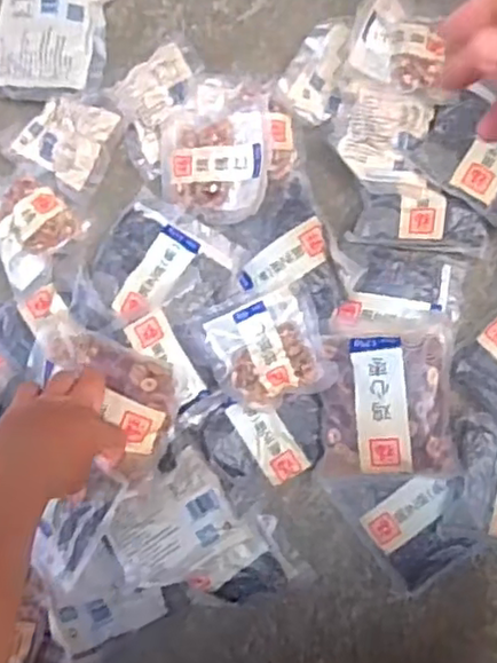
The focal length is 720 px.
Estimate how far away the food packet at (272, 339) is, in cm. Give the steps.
Edge pixels: (215, 377), (322, 337)
Actual size ≈ 11.4 cm
Size in pixels = √((322 − 215)² + (377 − 337)²) = 114 px
Depth = focal length × actual size / size in pixels = 720 × 11.4 / 114 = 72.0 cm
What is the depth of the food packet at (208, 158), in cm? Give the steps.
Edge pixels: (216, 75), (216, 224)
Actual size ≈ 15.4 cm
Size in pixels = 224 − 75 = 149 px
Depth = focal length × actual size / size in pixels = 720 × 15.4 / 149 = 74.4 cm
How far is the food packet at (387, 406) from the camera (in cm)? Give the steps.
Edge pixels: (387, 318), (387, 474)
Actual size ≈ 15.2 cm
Size in pixels = 474 − 318 = 156 px
Depth = focal length × actual size / size in pixels = 720 × 15.2 / 156 = 70.2 cm
